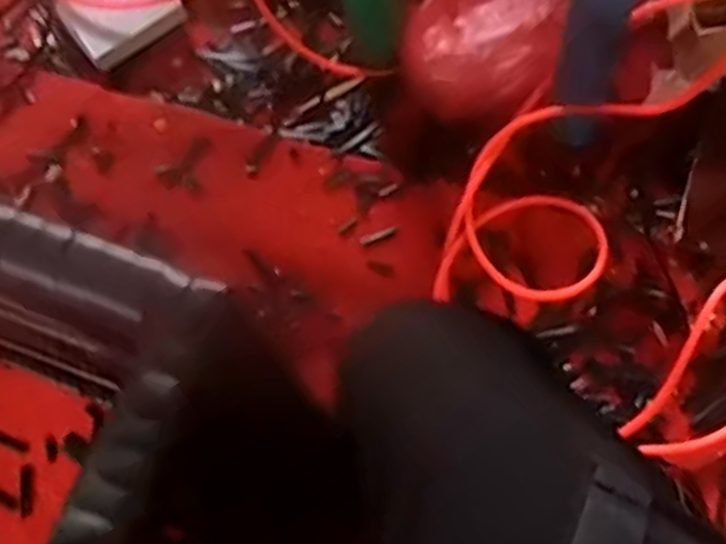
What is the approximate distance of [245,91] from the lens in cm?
99.4

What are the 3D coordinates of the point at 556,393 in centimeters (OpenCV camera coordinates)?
(11.2, 7.0, 47.2)

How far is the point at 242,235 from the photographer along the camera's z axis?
0.918 m

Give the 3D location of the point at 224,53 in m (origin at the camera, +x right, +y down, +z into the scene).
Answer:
(-0.162, -0.258, 1.013)

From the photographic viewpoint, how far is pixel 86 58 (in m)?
1.028

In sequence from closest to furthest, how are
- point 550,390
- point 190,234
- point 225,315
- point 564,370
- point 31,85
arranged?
1. point 225,315
2. point 550,390
3. point 564,370
4. point 190,234
5. point 31,85

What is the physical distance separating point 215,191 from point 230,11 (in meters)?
0.246

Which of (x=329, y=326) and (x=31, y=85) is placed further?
(x=31, y=85)

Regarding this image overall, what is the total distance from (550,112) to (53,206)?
548mm

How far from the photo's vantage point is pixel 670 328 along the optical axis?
0.827 metres

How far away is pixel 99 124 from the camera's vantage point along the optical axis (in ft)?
3.204

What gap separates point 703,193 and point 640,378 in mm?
219

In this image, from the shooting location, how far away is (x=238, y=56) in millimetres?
1010

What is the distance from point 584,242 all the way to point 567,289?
5.3cm

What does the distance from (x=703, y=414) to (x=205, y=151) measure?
1.967ft

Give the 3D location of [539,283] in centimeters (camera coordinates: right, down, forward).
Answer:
(18.7, 1.2, 87.0)

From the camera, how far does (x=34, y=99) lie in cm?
100.7

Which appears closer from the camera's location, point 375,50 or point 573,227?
point 573,227

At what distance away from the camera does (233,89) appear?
0.995 m

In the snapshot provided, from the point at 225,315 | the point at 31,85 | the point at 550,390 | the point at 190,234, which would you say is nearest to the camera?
the point at 225,315

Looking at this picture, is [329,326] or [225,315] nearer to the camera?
[225,315]

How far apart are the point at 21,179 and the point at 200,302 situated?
0.834 metres

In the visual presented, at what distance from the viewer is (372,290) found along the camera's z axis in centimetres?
88.5
